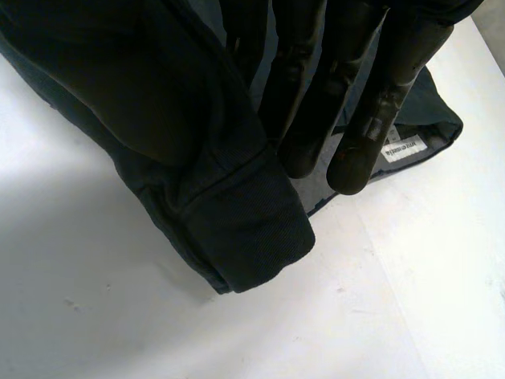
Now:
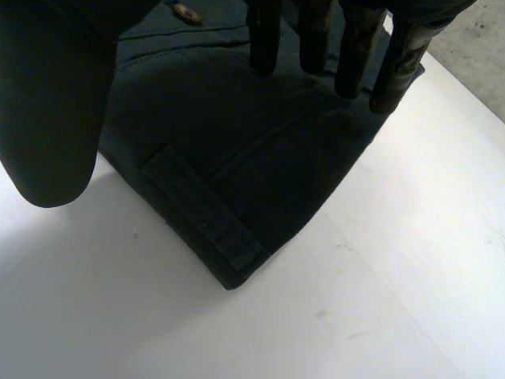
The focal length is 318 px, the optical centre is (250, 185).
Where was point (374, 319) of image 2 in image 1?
[374, 306]
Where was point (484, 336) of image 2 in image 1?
[452, 346]
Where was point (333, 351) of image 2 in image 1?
[341, 315]
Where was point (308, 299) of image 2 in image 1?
[334, 278]
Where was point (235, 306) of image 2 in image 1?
[289, 267]
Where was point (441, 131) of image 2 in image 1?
[489, 177]
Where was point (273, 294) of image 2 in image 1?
[313, 267]
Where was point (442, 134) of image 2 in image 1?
[488, 181]
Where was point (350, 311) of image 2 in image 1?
[359, 295]
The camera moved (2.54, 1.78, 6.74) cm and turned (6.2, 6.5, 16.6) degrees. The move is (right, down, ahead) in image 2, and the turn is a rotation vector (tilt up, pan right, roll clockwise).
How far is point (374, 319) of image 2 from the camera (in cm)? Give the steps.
Same point in image 1: (374, 306)
Lens distortion: small
With the camera's turn undone = (374, 306) rotated by (-6.2, -6.5, -16.6) degrees = (372, 304)
Parallax in y = 304 − 319 = -15 px
Pixels from centre = 304 − 185 = 119 px
Depth = (focal length × move down − pixels from centre × move ahead) ÷ parallax = (318 × 1.78 − 119 × 6.74) ÷ (-15) = (566.04 − 802.06) ÷ (-15) = -236.02 ÷ (-15) = 15.7 cm
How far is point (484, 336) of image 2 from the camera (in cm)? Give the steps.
Same point in image 1: (452, 346)
Lens distortion: small
With the camera's turn undone = (452, 346) rotated by (-6.2, -6.5, -16.6) degrees = (454, 318)
Parallax in x = 454 − 484 = -30 px
Pixels from centre = 454 − 250 = 204 px
Depth = (focal length × move right − pixels from centre × move ahead) ÷ parallax = (318 × 2.54 − 204 × 6.74) ÷ (-30) = (807.72 − 1374.96) ÷ (-30) = -567.24 ÷ (-30) = 18.9 cm
